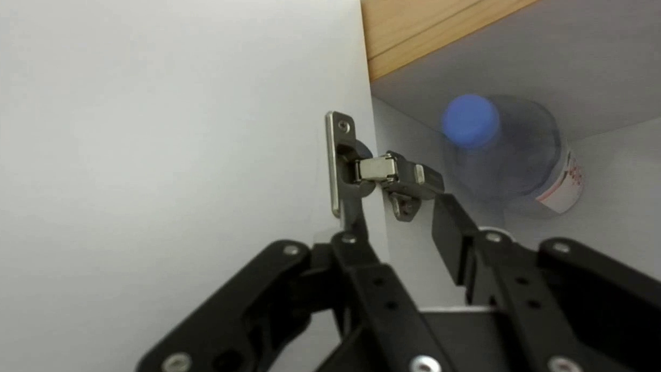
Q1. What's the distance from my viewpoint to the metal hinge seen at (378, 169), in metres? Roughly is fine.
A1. Estimated at 0.23 metres.

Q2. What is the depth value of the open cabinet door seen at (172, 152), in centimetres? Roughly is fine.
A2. About 15 centimetres.

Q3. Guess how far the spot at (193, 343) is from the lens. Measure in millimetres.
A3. Roughly 84 millimetres from the viewpoint.

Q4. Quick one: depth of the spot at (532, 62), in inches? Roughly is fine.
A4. Around 10 inches.

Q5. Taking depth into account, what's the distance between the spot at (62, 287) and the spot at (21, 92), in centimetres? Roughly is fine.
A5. Roughly 6 centimetres.

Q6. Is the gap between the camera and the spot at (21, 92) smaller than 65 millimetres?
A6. no

